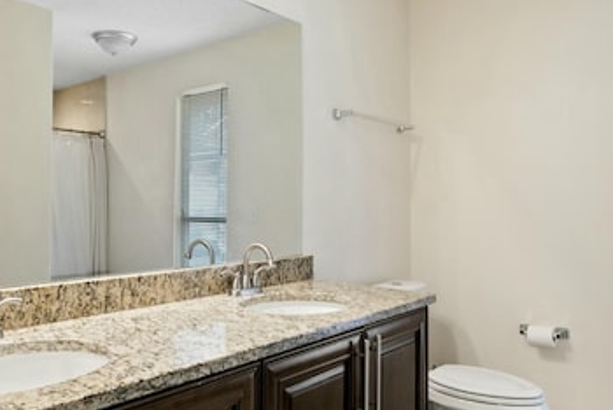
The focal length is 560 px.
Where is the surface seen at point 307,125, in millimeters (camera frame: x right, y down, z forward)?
(-6, -341, 2430)

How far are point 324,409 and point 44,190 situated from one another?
0.99 m

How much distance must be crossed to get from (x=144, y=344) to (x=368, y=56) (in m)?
2.06

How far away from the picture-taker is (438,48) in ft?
10.4

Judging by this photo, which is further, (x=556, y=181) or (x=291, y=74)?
(x=556, y=181)

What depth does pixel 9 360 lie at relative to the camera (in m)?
1.20

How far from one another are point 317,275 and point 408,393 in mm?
722

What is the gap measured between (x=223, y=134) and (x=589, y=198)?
1726 mm

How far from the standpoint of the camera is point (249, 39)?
2.21 metres

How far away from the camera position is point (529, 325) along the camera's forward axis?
2838 millimetres

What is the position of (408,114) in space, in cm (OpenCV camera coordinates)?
(56, -50, 324)

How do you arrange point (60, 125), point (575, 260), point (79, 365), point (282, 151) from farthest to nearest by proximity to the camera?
point (575, 260) > point (282, 151) > point (60, 125) > point (79, 365)

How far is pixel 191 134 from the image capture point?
6.71 feet

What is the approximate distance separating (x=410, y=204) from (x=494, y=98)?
27.2 inches

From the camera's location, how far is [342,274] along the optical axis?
105 inches

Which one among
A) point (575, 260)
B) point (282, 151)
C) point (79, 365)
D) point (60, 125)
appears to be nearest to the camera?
point (79, 365)

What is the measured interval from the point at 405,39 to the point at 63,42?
83.5 inches

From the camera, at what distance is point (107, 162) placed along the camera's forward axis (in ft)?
5.59

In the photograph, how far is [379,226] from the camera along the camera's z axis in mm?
2943

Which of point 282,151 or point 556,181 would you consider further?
point 556,181

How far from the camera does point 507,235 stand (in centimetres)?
295

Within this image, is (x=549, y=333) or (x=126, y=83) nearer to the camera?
(x=126, y=83)

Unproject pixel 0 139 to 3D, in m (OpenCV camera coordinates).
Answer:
(-0.82, -0.18, 1.42)
